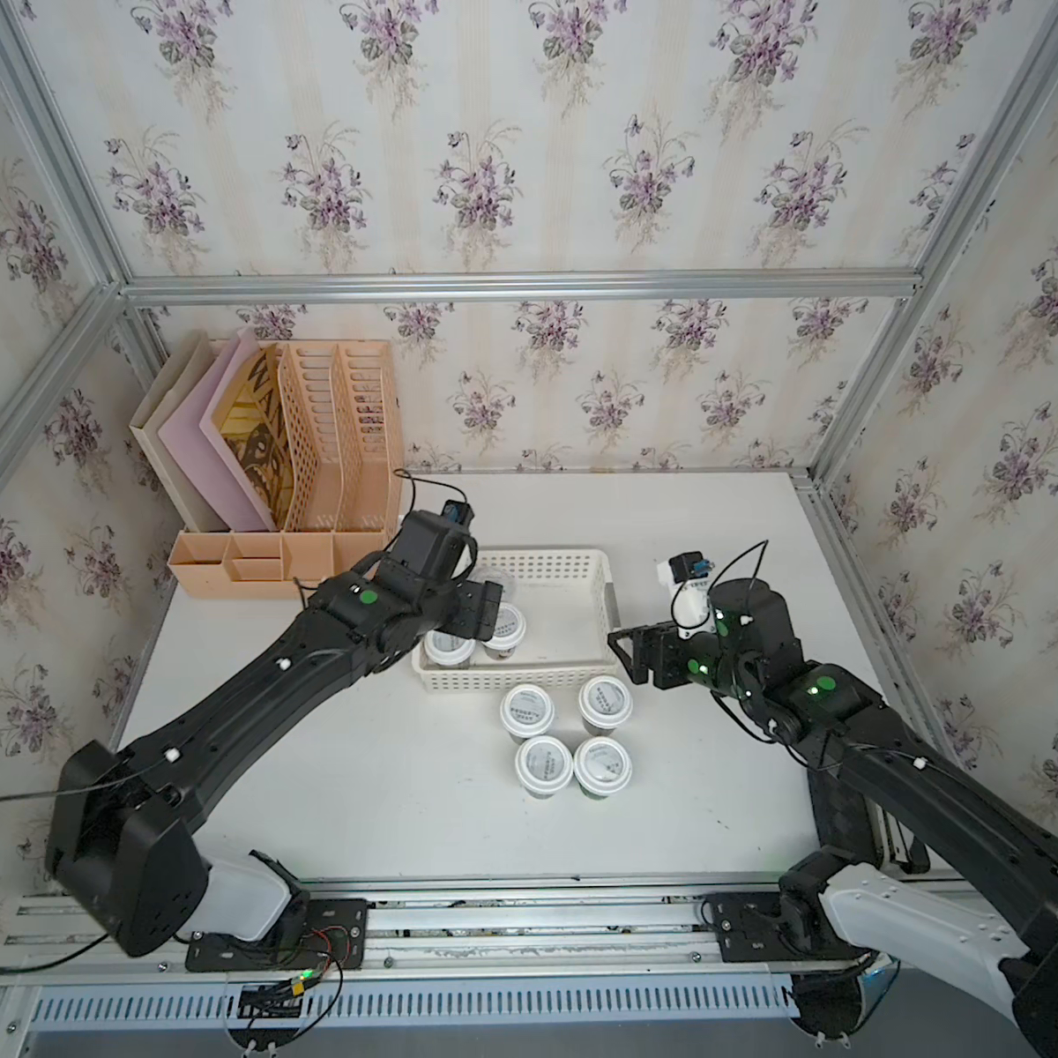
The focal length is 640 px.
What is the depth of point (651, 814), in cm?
84.0
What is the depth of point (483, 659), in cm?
97.5
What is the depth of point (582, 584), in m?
1.06
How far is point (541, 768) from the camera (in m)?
0.81
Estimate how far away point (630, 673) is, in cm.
72.9
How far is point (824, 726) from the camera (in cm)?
54.2
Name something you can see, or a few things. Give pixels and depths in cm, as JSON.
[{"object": "beige folder", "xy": [189, 501], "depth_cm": 96.3}, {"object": "yellow black patterned book", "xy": [267, 467], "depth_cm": 103.3}, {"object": "pink folder", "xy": [215, 473], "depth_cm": 93.5}]
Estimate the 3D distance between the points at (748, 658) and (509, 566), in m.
0.48
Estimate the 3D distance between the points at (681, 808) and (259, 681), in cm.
60.6
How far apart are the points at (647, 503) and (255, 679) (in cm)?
83.3
